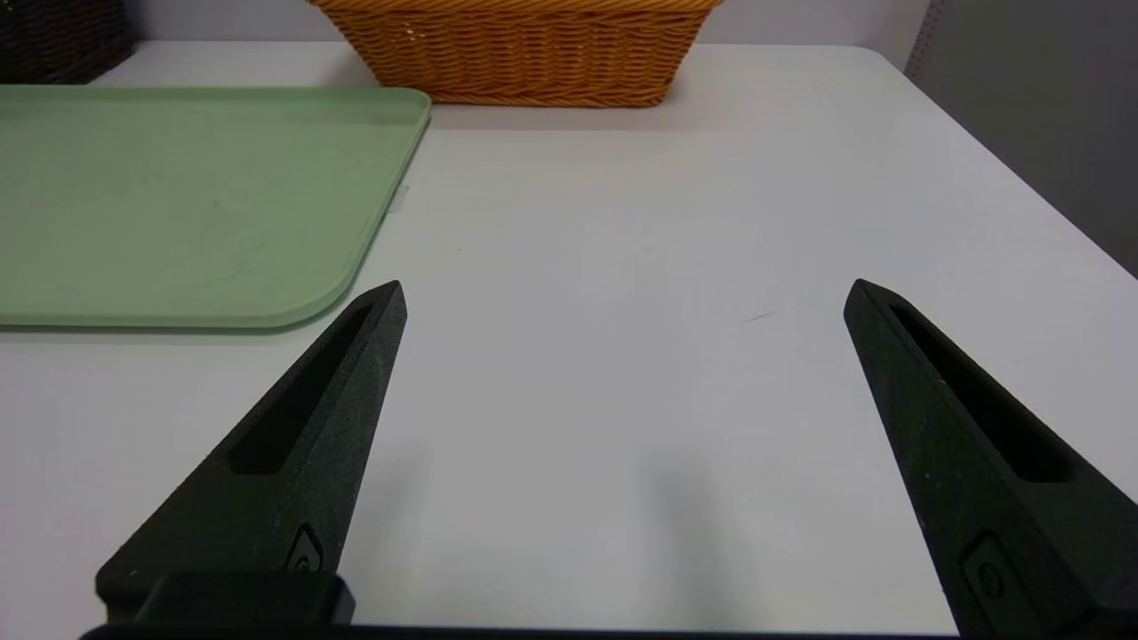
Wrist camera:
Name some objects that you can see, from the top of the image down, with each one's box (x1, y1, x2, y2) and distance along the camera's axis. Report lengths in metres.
- brown wicker basket: [309, 0, 722, 108]; 0.406 m
- green tray: [0, 86, 429, 329]; 0.331 m

